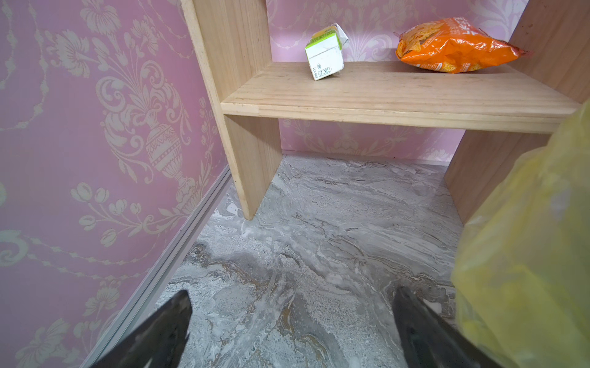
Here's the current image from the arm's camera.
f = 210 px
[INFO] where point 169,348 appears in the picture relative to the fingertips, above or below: Below
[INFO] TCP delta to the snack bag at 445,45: Right: 19cm, up: 11cm and forward: 24cm
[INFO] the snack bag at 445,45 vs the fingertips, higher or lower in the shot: Higher
